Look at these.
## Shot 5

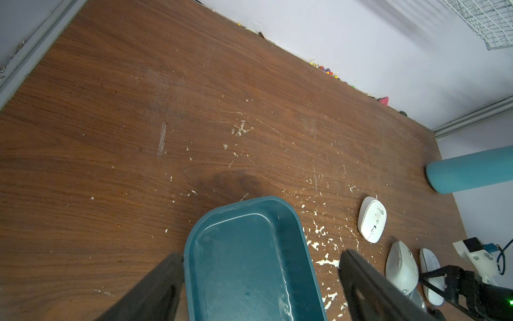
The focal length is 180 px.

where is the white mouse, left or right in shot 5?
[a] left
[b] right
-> b
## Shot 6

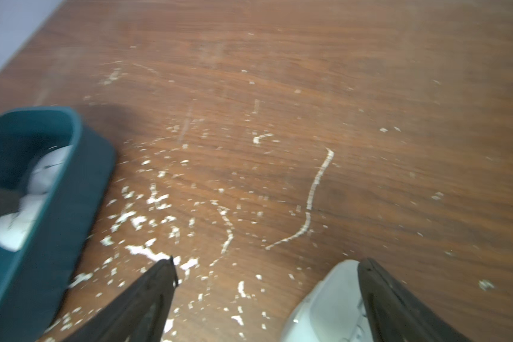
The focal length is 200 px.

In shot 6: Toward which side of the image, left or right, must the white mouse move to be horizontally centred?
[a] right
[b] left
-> a
